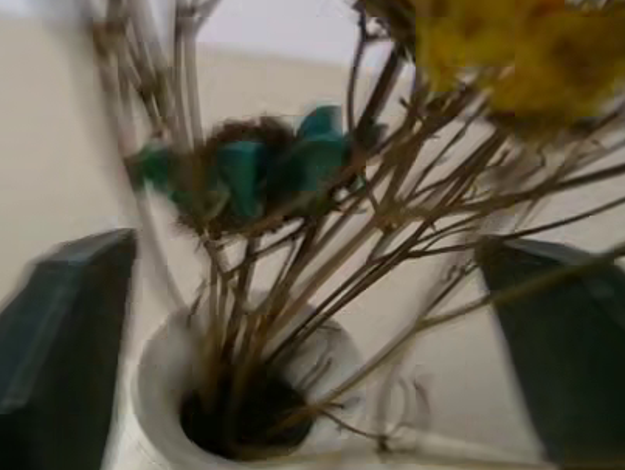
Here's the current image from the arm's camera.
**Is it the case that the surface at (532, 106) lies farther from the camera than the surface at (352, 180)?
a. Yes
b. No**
b. No

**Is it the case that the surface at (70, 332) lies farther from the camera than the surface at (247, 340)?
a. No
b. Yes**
a. No

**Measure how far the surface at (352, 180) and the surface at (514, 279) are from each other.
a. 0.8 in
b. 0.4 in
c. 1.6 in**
c. 1.6 in

